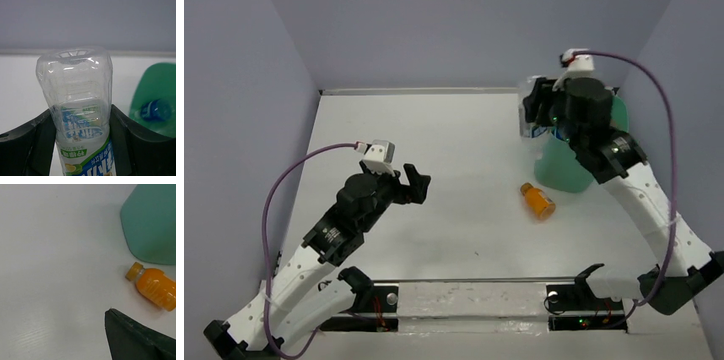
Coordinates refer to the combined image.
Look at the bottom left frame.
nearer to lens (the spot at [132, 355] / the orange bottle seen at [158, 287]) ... spot at [132, 355]
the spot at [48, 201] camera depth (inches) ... 21
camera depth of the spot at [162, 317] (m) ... 0.53
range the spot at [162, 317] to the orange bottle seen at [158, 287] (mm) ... 83
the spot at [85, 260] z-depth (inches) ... 20
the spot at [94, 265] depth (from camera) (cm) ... 51
